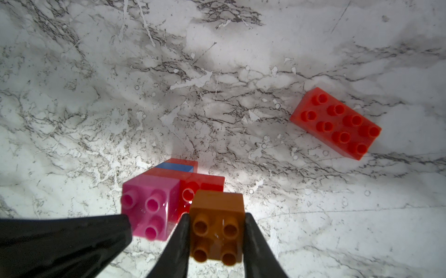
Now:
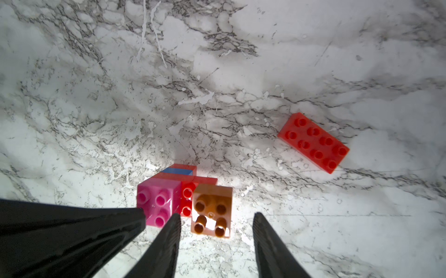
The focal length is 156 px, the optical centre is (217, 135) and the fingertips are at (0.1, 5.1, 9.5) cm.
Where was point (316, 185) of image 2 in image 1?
[339, 175]
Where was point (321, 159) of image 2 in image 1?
[347, 142]
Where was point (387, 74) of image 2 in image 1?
[420, 35]
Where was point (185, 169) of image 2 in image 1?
[182, 165]
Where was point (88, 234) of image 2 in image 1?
[40, 259]
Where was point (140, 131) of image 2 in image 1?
[127, 124]
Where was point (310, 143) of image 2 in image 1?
[333, 123]
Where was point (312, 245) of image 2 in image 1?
[336, 246]
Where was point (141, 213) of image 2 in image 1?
[125, 222]
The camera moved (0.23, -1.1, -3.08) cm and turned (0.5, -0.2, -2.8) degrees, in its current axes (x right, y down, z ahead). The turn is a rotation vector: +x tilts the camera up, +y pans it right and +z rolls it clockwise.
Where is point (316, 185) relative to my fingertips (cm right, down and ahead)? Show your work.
Same point in image 1: (339, 175)
Lens distortion: small
Without the rotation = (339, 175) rotated by (-0.5, 0.2, 2.8) degrees = (338, 183)
Disparity in x = 338 − 316 = 22 px
Pixels from centre = 338 − 217 = 121 px
Depth = (focal length × move right − pixels from centre × move ahead) ÷ disparity = (156 × 0.23 − 121 × (-3.08)) ÷ 22 = (35.88 − (-372.68)) ÷ 22 = 408.56 ÷ 22 = 18.6 cm
Right of the camera ≈ 11.9 cm
Down from the camera ≈ 5.7 cm
Offset = (right, down, depth) − fingertips = (11.9, 5.7, 18.6) − (0.1, 5.1, 9.5) = (11.8, 0.6, 9.1) cm
Would the fingertips close on that exact spot? no
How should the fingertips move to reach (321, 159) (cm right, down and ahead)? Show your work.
Same point in image 1: (347, 142)
Lens distortion: small
Without the rotation = (347, 142) rotated by (-0.5, 0.2, 2.8) degrees = (347, 150)
Disparity in x = 347 − 321 = 26 px
Pixels from centre = 347 − 217 = 130 px
Depth = (focal length × move right − pixels from centre × move ahead) ÷ disparity = (156 × 0.23 − 130 × (-3.08)) ÷ 26 = (35.88 − (-400.4)) ÷ 26 = 436.28 ÷ 26 = 16.8 cm
Right of the camera = (x − centre x) × depth ÷ focal length = (321 − 217) × 16.8 ÷ 156 = 11.2 cm
Down from the camera = (y − centre y) × depth ÷ focal length = (159 − 135) × 16.8 ÷ 156 = 2.6 cm
Offset = (right, down, depth) − fingertips = (11.2, 2.6, 16.8) − (0.1, 5.1, 9.5) = (11.1, -2.5, 7.3) cm
Would the fingertips close on that exact spot? no
